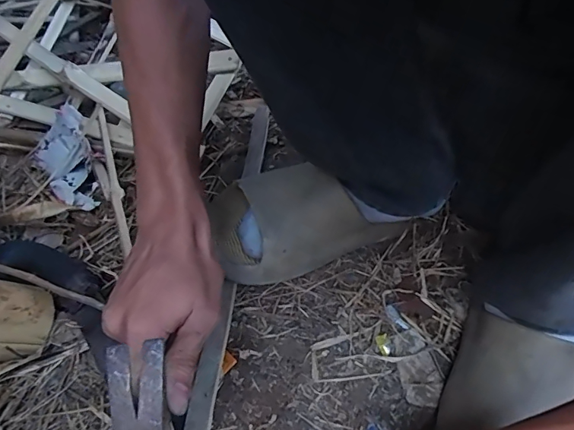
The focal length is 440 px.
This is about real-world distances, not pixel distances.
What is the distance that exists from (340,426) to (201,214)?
197 mm

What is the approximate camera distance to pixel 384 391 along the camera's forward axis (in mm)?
369

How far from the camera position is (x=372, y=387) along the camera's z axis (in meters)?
0.371

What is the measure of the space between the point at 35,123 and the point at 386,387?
2.179 ft

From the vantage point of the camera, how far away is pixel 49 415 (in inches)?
13.83

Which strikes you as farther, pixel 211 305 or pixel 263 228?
pixel 263 228

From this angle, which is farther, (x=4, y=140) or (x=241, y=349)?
(x=4, y=140)

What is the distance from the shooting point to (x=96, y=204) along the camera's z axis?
1.809 ft

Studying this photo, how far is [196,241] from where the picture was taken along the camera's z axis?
318 millimetres

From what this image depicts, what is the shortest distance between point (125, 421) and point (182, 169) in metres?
0.176

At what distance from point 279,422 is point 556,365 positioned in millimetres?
204

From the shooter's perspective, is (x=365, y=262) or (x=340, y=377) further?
(x=365, y=262)

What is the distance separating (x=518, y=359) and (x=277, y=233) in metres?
0.210

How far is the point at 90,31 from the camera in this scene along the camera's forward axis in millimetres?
878

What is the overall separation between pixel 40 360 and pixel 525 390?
0.405 m

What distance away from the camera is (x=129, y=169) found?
0.597 meters

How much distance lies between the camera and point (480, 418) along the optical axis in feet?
1.018

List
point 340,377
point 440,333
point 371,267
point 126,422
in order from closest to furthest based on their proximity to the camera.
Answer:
point 126,422
point 340,377
point 440,333
point 371,267

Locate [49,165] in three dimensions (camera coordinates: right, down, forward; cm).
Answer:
(-32.4, -6.7, 58.1)

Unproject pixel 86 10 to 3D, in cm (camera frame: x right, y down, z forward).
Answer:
(-40.7, -41.3, 87.7)

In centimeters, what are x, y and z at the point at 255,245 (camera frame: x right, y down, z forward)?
(-3.1, 2.8, 40.7)

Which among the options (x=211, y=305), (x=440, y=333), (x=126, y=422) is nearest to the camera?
(x=126, y=422)

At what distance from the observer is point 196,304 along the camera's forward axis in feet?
0.958
